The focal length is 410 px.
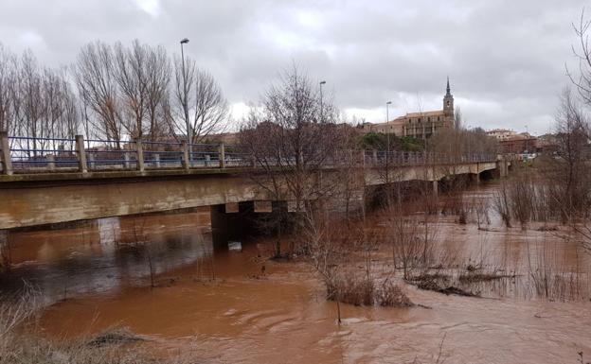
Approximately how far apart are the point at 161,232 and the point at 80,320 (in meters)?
17.8

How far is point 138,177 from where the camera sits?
47.9 ft

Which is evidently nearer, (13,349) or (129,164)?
(13,349)

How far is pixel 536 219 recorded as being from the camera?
2467 cm

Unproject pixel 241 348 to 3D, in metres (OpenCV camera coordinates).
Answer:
(-1.14, 3.55, 8.70)

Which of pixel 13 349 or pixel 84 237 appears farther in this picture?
pixel 84 237

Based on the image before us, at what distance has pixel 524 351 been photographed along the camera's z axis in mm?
8023

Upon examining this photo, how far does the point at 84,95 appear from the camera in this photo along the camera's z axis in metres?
33.4

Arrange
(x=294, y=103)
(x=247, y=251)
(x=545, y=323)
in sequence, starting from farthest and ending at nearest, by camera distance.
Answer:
(x=247, y=251), (x=294, y=103), (x=545, y=323)

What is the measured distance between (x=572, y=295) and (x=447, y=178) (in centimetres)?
2808

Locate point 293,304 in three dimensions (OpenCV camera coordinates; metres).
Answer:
(-0.07, 3.52, 11.68)

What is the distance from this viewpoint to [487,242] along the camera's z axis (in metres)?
19.3

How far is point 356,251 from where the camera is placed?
57.5ft

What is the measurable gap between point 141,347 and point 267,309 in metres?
3.62

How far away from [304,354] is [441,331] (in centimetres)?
324

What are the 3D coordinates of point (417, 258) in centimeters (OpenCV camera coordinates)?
(431, 272, 1445)

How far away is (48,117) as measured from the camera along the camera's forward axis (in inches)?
1250

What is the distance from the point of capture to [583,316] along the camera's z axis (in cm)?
970

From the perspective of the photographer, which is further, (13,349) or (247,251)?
(247,251)

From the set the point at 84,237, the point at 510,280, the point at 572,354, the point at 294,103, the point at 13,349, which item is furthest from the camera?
the point at 84,237

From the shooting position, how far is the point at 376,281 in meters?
12.9

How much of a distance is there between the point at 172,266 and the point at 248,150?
6.21m

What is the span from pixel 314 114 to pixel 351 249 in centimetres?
605
